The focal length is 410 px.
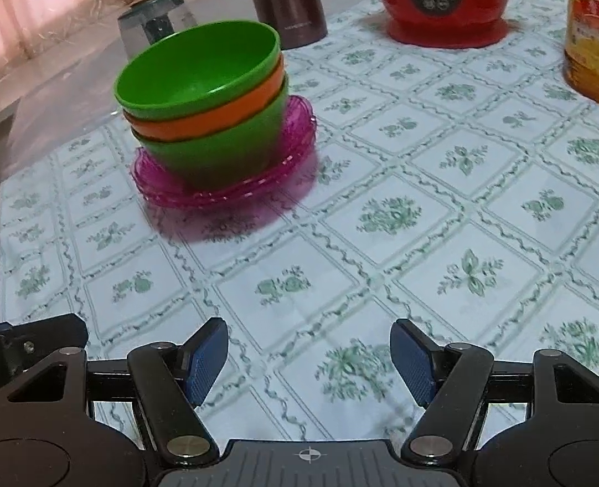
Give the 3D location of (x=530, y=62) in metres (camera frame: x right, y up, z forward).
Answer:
(0.315, 0.244, 0.462)

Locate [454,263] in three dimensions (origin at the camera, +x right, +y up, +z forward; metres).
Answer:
(0.110, -0.015, 0.280)

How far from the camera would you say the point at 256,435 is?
229mm

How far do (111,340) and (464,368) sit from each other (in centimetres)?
28.1

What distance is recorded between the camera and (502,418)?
17.9 centimetres

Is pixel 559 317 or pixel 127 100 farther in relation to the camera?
pixel 127 100

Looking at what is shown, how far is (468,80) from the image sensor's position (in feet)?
1.489

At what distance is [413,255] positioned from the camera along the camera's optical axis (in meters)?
0.293

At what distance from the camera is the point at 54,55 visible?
4.313ft

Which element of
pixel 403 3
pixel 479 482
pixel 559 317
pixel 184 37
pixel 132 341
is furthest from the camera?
pixel 403 3

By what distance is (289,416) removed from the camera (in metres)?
0.232

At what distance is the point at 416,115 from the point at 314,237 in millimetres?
198

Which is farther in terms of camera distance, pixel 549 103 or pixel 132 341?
pixel 549 103

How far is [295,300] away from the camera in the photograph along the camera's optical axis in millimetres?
289

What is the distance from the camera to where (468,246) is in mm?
287

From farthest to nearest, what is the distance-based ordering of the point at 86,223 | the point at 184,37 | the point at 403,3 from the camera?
the point at 403,3 > the point at 86,223 > the point at 184,37

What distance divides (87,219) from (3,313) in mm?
140

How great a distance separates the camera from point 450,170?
34.4cm

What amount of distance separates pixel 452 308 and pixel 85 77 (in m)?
0.936

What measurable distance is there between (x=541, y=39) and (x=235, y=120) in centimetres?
52.0

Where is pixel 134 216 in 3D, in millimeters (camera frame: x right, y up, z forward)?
(-169, 26, 400)

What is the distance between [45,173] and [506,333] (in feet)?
1.938

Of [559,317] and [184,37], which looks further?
[184,37]
